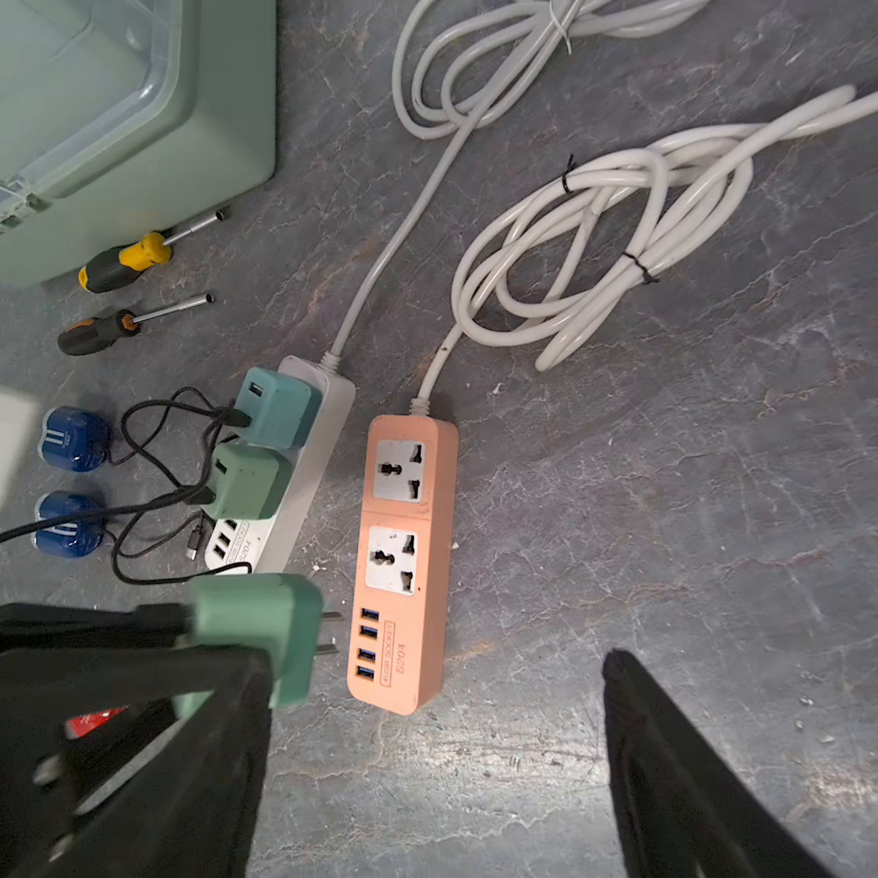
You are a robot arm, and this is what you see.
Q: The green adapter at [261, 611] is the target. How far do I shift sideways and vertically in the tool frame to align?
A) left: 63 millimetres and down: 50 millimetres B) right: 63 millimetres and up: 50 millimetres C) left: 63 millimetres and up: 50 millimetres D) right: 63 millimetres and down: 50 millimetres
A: A) left: 63 millimetres and down: 50 millimetres
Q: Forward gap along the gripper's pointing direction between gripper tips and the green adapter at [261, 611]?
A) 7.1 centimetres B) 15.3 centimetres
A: A) 7.1 centimetres
